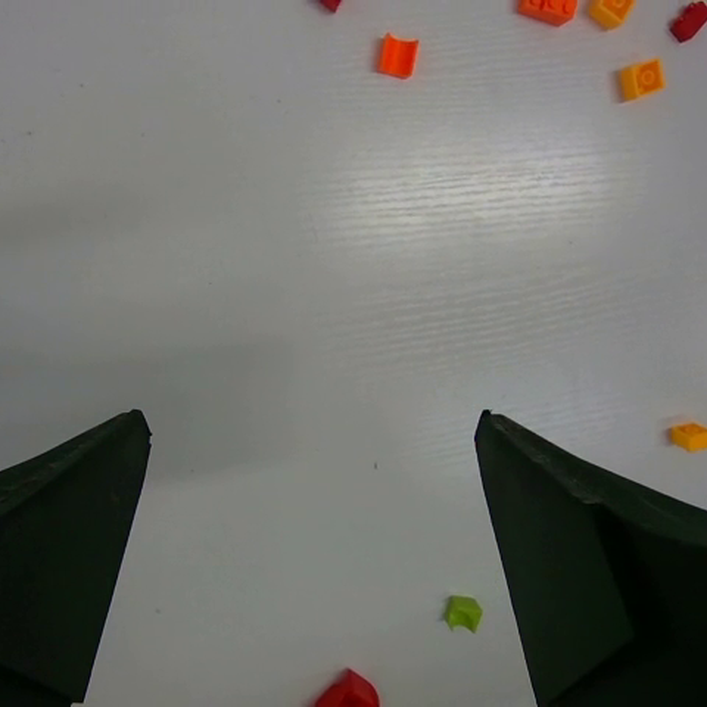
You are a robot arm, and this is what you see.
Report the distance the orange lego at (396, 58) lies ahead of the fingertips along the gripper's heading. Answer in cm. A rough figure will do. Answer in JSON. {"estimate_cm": 20}
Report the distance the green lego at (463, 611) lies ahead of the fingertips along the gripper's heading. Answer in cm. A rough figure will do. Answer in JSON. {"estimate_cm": 2}
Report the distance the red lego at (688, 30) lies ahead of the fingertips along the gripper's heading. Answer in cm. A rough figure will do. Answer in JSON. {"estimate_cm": 23}
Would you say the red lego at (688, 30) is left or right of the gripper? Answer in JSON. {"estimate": "right"}
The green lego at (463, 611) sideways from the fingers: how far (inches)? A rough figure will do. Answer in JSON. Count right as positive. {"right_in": 3}
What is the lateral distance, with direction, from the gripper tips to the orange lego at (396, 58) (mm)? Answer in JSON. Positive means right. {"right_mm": 38}
